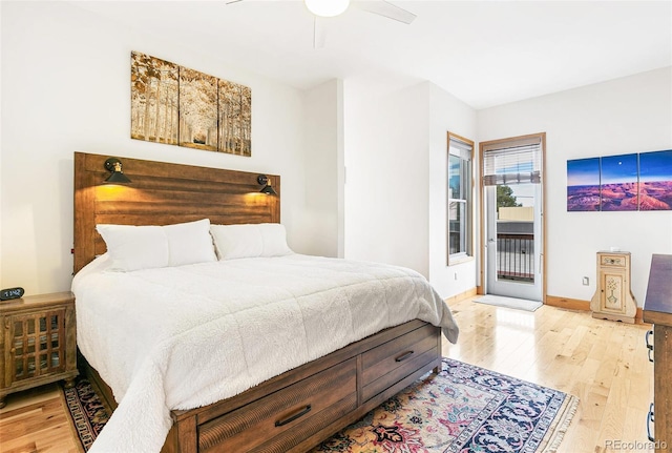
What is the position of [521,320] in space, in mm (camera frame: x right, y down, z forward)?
(2153, 1086, 3885)

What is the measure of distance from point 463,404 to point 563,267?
10.8ft

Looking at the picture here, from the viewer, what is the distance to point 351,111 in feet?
16.6

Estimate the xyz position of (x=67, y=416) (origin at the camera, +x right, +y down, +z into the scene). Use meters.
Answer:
(-1.63, 1.15, 2.03)

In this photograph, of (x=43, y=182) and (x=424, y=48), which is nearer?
(x=43, y=182)

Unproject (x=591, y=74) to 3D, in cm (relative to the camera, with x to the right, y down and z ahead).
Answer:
(299, -178, 392)

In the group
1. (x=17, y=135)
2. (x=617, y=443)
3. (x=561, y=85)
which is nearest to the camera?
(x=617, y=443)

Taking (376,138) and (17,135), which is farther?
(376,138)

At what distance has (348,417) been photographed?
5.84 feet

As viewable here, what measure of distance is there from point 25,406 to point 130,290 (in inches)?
50.7

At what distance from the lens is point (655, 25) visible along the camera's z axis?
9.67ft

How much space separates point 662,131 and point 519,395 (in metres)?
3.62

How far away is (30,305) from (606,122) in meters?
5.92

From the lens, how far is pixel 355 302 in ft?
6.08

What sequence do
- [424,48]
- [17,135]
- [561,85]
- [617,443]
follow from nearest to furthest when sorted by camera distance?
[617,443] < [17,135] < [424,48] < [561,85]

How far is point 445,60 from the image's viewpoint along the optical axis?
357cm

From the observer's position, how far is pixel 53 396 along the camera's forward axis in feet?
7.43

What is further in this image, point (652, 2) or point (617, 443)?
point (652, 2)

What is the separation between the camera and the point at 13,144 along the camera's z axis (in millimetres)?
2391

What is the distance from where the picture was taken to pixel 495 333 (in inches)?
135

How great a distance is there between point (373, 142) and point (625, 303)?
3.64m

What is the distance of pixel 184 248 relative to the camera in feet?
8.85

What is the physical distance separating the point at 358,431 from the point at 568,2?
3.44m
